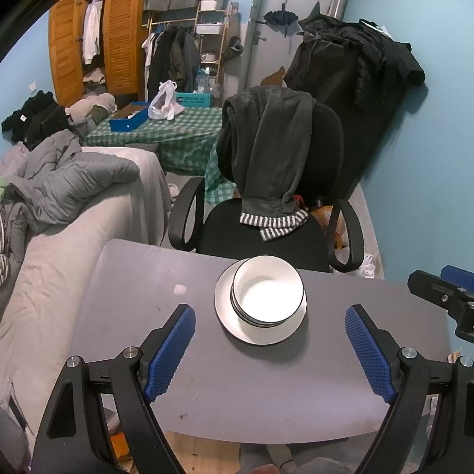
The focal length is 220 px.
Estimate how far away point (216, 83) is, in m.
1.584
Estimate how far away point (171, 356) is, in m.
0.091
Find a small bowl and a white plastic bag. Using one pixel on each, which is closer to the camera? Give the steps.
Small bowl: pixel (267, 290), depth: about 33.7 cm
White plastic bag: pixel (164, 106), depth: about 127.9 cm
Depths: 33.7 < 127.9
Answer: small bowl
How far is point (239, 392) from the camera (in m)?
0.342
